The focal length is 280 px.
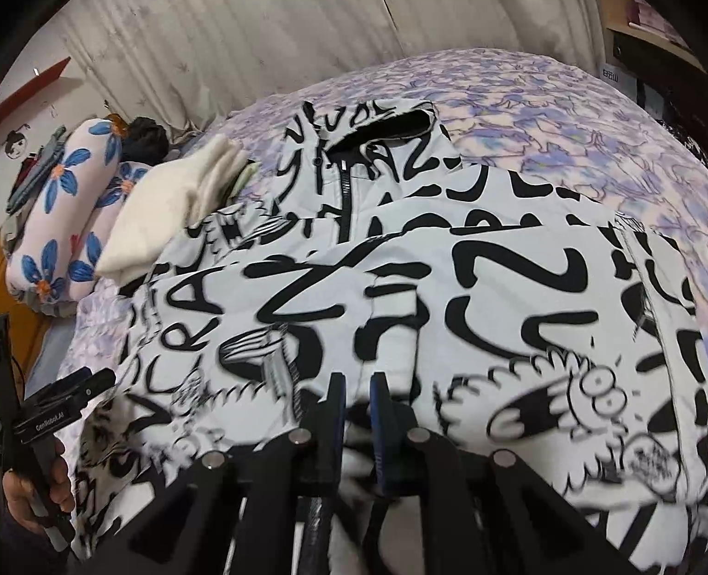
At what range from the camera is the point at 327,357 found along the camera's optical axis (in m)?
0.17

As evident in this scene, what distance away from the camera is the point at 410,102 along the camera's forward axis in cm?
38.8

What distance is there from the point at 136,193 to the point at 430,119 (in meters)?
0.58

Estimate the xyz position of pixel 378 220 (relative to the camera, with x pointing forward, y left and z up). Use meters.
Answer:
(0.276, -0.024, 0.067)

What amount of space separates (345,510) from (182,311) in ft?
0.91

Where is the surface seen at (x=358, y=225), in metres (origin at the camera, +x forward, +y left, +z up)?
(0.285, -0.004, 0.064)

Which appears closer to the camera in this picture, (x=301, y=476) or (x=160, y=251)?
(x=301, y=476)

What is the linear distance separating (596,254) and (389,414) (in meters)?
0.21

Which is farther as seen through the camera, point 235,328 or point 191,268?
point 191,268

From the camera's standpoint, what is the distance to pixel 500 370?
0.14m

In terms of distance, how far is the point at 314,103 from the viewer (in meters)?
0.65

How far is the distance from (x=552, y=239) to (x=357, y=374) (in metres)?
0.19

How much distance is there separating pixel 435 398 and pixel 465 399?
0.02m

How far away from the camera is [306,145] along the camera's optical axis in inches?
14.95

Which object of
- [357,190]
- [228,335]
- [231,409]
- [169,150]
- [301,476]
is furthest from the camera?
[169,150]

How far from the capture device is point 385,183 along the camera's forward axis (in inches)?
11.91

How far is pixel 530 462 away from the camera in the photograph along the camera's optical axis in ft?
0.34

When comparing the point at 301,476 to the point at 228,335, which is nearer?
the point at 301,476

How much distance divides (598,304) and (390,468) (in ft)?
0.62

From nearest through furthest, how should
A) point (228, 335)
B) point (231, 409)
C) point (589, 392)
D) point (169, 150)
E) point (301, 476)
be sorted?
point (301, 476)
point (589, 392)
point (231, 409)
point (228, 335)
point (169, 150)

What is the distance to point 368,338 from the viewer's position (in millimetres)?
171

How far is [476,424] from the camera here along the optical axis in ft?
0.41

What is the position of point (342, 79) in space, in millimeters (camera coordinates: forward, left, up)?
(792, 40, 729)
